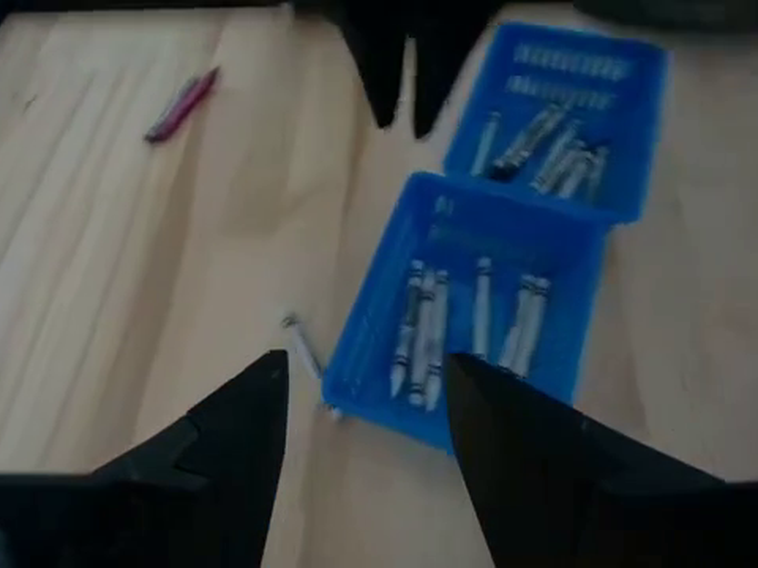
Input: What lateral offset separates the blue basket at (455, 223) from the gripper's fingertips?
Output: Right by 7.4 centimeters.
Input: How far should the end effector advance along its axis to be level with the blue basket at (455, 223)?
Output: 22.9 centimeters.
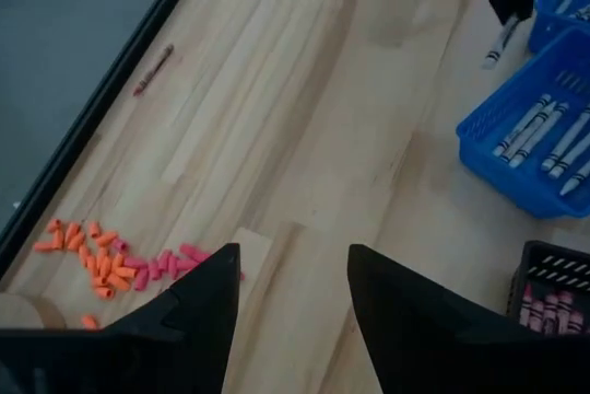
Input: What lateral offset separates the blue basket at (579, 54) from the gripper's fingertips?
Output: Right by 28.0 centimeters.
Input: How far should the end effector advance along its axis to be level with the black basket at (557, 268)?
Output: 14.0 centimeters.
